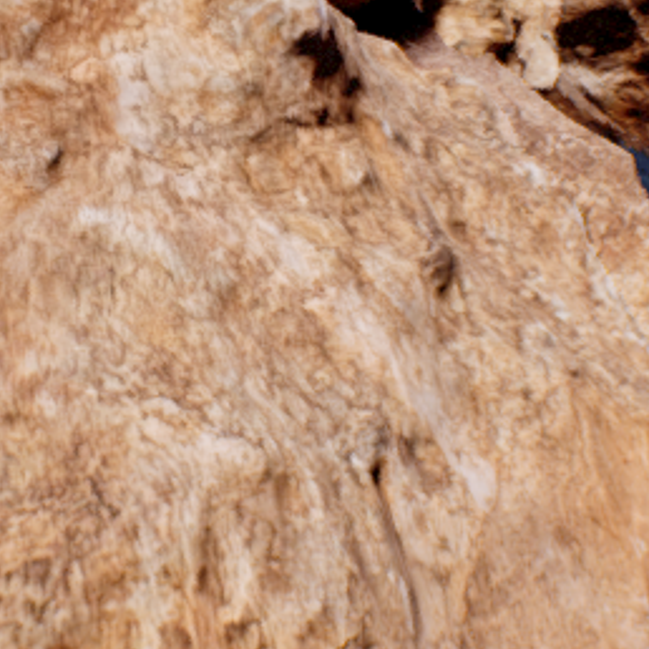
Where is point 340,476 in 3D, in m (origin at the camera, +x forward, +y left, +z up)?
(19.60, -0.17, -3.16)

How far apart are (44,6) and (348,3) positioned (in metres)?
25.4

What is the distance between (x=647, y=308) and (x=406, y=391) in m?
24.5

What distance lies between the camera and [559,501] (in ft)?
82.6

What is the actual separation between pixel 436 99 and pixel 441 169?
5.04 metres

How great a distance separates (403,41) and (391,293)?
25808 mm

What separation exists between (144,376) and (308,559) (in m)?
4.68

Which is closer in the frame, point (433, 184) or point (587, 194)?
point (433, 184)

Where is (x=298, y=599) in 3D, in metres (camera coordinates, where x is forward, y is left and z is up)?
(16.94, 0.70, -4.94)

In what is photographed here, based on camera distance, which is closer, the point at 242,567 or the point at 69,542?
the point at 69,542

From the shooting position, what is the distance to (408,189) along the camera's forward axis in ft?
97.0

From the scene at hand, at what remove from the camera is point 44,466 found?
15321 mm

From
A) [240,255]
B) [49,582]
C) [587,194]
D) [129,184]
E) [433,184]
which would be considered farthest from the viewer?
[587,194]

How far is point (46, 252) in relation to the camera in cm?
1806

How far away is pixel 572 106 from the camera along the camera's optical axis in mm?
65135

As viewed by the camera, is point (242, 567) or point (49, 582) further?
point (242, 567)

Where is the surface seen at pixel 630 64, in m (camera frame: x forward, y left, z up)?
(66.63, -23.31, 20.68)

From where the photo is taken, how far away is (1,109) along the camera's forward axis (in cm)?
1856

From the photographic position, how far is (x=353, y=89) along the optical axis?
94.3ft

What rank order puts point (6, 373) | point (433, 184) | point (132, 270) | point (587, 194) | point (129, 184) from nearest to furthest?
1. point (6, 373)
2. point (132, 270)
3. point (129, 184)
4. point (433, 184)
5. point (587, 194)

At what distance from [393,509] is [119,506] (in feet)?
25.4

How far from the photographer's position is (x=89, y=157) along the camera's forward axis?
65.9 ft

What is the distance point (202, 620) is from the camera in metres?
15.3
